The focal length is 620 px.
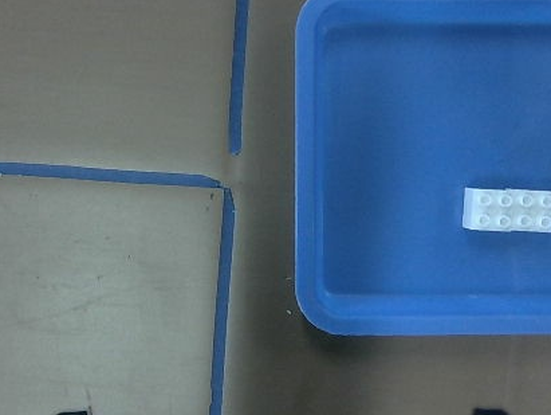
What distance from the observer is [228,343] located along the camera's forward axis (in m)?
0.508

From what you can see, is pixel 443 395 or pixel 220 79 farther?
pixel 443 395

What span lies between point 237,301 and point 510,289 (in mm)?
221

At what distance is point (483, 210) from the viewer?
0.489 m

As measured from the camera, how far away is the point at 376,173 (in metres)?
0.502

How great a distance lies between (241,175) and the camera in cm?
49.6

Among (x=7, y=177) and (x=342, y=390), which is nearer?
(x=7, y=177)

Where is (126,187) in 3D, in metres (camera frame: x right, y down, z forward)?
(-0.120, -0.016, 0.492)

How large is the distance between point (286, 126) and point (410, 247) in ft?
0.459

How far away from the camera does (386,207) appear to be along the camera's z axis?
0.505 m

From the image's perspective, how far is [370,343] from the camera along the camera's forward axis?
20.28 inches

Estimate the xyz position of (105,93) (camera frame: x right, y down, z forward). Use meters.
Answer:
(-0.136, -0.091, 0.485)

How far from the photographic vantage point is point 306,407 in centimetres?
51.6

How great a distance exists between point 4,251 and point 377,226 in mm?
302

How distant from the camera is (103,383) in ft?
1.656

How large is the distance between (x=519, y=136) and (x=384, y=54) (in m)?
0.127

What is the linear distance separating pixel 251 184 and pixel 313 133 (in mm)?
68

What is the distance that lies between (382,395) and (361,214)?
151 mm

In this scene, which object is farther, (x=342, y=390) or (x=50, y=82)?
(x=342, y=390)

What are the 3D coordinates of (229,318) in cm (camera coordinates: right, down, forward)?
(-3.7, 9.1, 50.6)

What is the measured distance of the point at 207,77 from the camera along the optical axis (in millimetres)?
488
